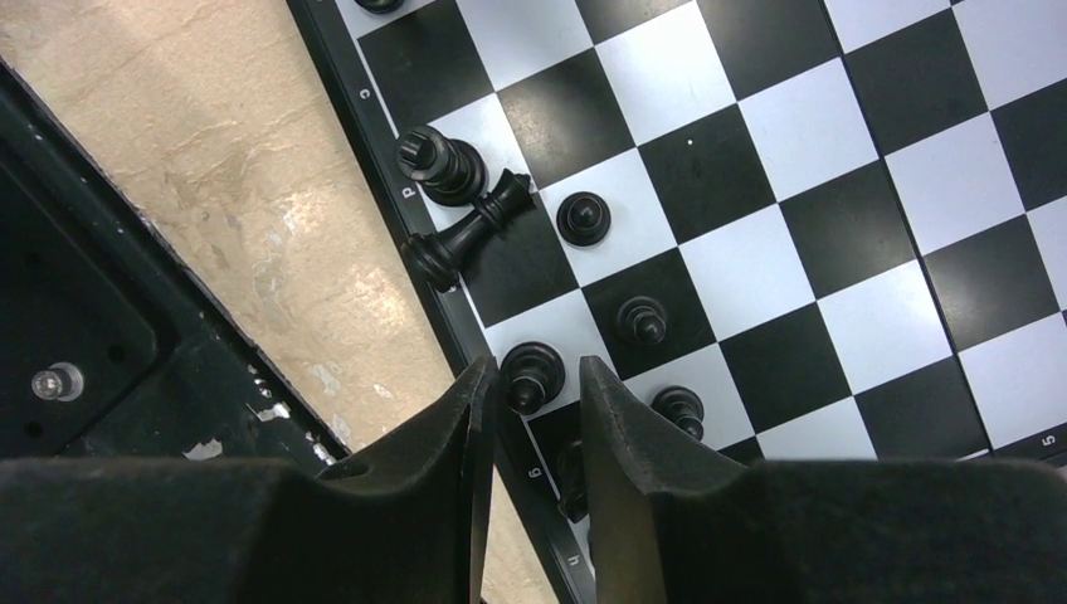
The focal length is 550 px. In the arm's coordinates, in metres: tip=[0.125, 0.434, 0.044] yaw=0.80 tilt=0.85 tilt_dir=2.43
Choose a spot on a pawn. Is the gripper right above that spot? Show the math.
Pawn: pixel (676, 403)
Where the gripper would land: (541, 359)
Gap right in the picture ~ 0.040 m
Gap up in the picture ~ -0.013 m
Picture right, in the arm's axes = (cos(yaw), sin(yaw)) = (cos(0.80), sin(0.80)) = (0.697, 0.717)
Picture up, in the arm's axes = (-sin(yaw), cos(yaw)) = (-0.717, 0.697)
Move = gap right * picture right + gap up * picture up = 0.040 * (0.697, 0.717) + (-0.013) * (-0.717, 0.697) = (0.037, 0.020) m
Goal = tip + move = (0.125, 0.434) + (0.037, 0.020) = (0.162, 0.454) m
Length of the move = sqrt(0.037**2 + 0.020**2) = 0.042 m
Lined up (within 0.02 m)? 0.042 >= 0.02, so no
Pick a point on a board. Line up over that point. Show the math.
Board: pixel (813, 144)
Where the gripper would land: (541, 359)
Gap right in the picture ~ 0.079 m
Gap up in the picture ~ 0.063 m
Picture right, in the arm's axes = (cos(yaw), sin(yaw)) = (cos(0.80), sin(0.80)) = (0.697, 0.717)
Picture up, in the arm's axes = (-sin(yaw), cos(yaw)) = (-0.717, 0.697)
Move = gap right * picture right + gap up * picture up = 0.079 * (0.697, 0.717) + 0.063 * (-0.717, 0.697) = (0.010, 0.101) m
Goal = tip + move = (0.125, 0.434) + (0.010, 0.101) = (0.135, 0.535) m
Length of the move = sqrt(0.010**2 + 0.101**2) = 0.101 m
Lined up before the move (within 0.02 m)? 0.101 >= 0.02, so no
